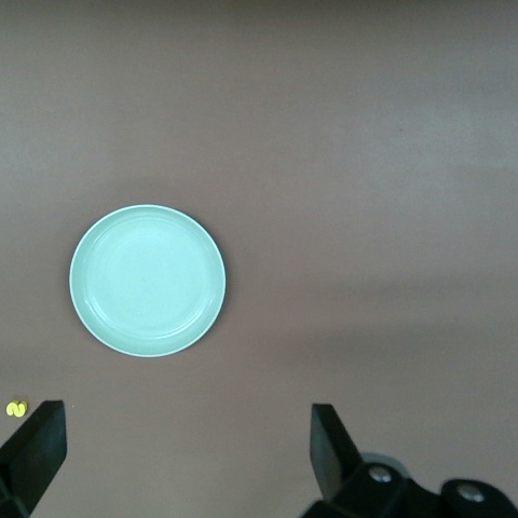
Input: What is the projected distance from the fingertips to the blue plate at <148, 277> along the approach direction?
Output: 39.2 cm
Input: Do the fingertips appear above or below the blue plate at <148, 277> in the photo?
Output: below
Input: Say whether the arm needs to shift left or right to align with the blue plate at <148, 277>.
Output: left
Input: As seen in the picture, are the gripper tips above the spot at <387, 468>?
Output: yes
